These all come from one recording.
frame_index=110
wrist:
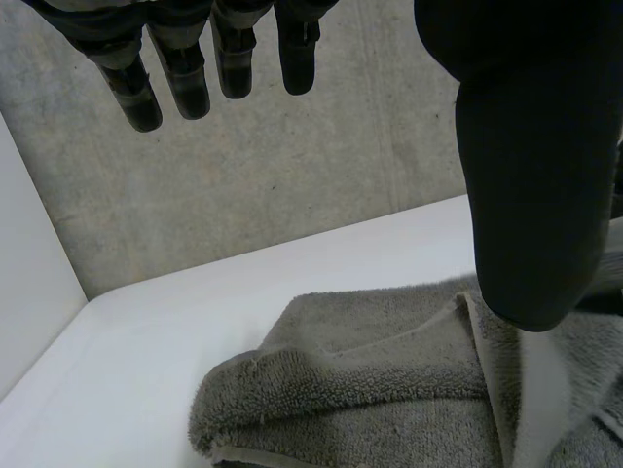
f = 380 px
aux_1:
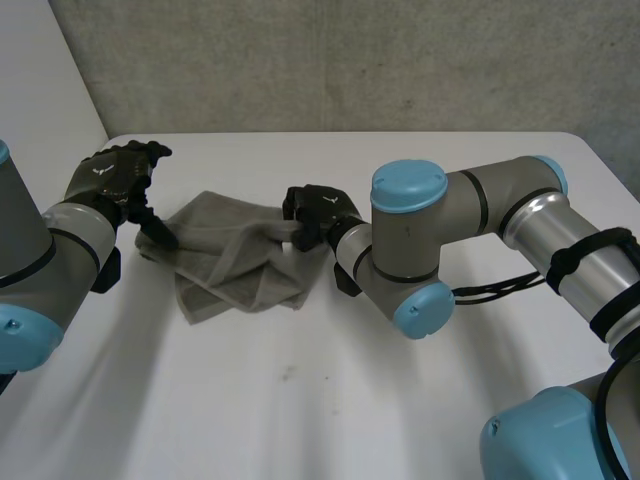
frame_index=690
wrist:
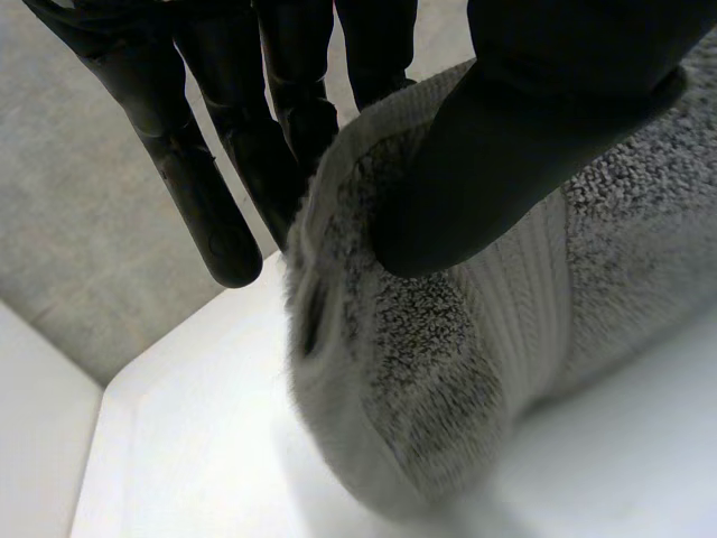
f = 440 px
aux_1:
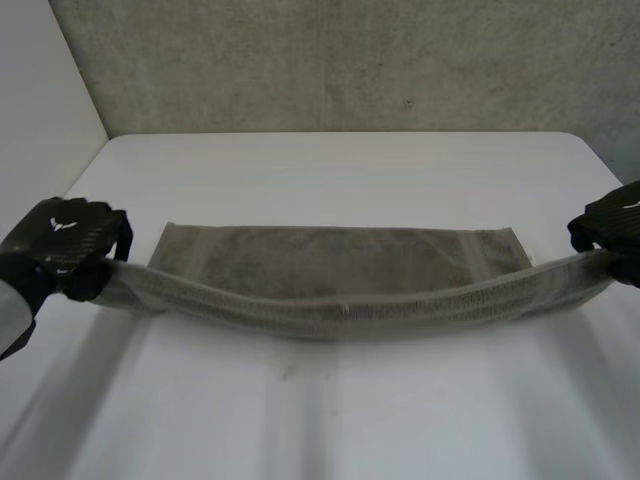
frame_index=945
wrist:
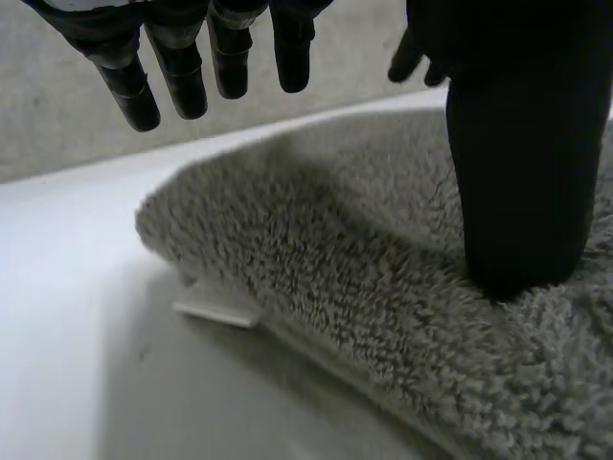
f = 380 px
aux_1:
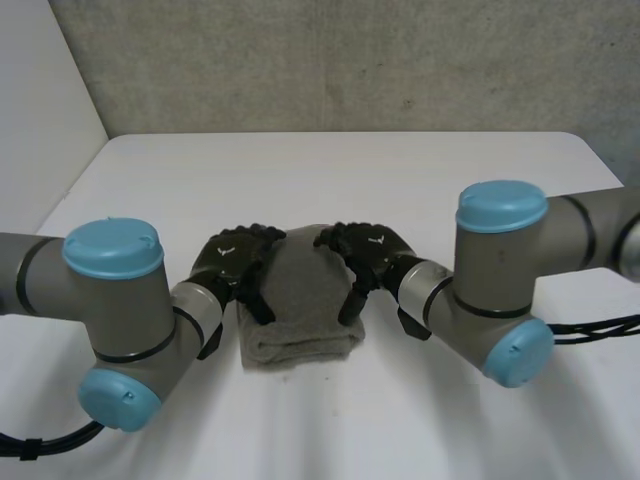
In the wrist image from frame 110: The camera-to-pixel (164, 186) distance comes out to six hundred twenty-seven millimetres.
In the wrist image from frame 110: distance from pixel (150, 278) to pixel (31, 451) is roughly three hundred forty-four millimetres
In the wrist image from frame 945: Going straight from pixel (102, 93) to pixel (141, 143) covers eighty-seven millimetres.
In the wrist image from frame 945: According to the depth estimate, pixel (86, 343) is two hundred seventy-two millimetres from the camera.
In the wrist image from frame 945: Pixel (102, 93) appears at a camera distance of five hundred fifty-six millimetres.
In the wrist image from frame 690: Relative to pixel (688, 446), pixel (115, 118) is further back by three hundred fifty-seven millimetres.
